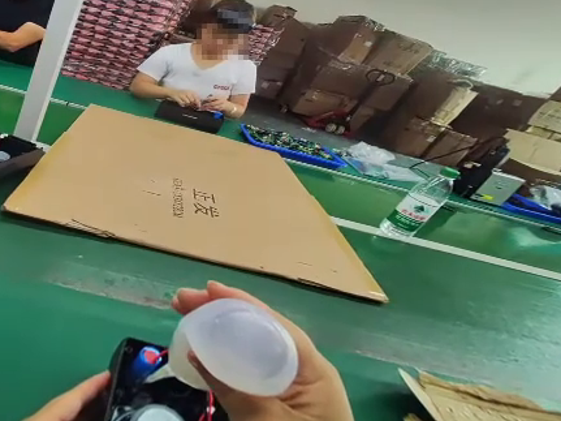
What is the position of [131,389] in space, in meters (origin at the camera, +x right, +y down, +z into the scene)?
(-0.130, 0.200, 0.386)

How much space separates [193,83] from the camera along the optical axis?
1422mm

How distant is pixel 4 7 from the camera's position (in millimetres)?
1090

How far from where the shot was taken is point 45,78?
624mm

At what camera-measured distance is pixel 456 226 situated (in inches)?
72.23

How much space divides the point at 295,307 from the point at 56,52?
669mm

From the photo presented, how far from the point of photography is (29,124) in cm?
68.1

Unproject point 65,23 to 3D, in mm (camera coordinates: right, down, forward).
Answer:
(-344, -410, 560)

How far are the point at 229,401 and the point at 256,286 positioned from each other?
44.3 centimetres

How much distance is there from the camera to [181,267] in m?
0.628

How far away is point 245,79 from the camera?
1.526 m

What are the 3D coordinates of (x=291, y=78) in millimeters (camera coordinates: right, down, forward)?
(200, -2210, 5252)

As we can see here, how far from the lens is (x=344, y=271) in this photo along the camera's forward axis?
2.662ft

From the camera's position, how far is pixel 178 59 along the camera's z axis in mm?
1356
